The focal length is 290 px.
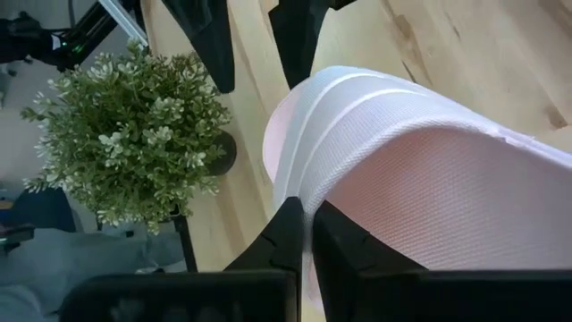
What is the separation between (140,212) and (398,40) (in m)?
0.33

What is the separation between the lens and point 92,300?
0.04m

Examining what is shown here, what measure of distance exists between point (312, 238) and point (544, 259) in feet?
0.36

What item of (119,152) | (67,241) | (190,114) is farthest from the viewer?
(67,241)

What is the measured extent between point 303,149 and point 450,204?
8.1 centimetres

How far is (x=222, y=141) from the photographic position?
387 mm

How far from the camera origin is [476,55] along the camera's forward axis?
280mm

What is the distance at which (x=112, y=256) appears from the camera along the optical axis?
0.78 meters

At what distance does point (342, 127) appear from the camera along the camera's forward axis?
4.04 inches

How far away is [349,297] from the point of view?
6.3 cm

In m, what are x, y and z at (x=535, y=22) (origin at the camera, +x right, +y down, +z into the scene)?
(0.227, -0.123, 0.260)

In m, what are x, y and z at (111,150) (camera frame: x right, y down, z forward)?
(-0.143, -0.007, 0.240)

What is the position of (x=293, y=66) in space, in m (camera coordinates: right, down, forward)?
(0.007, -0.062, 0.196)

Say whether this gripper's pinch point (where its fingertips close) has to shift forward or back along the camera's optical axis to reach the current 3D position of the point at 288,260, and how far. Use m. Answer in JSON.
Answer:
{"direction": "back", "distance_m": 0.048}

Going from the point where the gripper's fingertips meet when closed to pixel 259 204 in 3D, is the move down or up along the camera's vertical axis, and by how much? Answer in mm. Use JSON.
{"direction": "down", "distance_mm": 41}

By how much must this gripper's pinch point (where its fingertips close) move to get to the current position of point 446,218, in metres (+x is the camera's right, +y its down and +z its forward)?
(0.069, 0.011, 0.033)

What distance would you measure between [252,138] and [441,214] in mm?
293

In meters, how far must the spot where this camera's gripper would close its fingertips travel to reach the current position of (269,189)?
0.27

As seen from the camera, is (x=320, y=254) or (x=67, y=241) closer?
(x=320, y=254)

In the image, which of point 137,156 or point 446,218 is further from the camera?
point 137,156

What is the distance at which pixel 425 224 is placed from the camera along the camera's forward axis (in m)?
0.14

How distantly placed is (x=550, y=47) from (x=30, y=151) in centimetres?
342.8

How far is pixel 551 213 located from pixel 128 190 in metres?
0.30

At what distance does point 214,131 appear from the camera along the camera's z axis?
0.29m

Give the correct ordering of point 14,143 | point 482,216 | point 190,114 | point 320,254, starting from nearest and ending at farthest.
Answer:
point 320,254
point 482,216
point 190,114
point 14,143

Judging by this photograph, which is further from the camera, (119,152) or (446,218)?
(119,152)

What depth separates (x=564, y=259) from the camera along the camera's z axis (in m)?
0.12
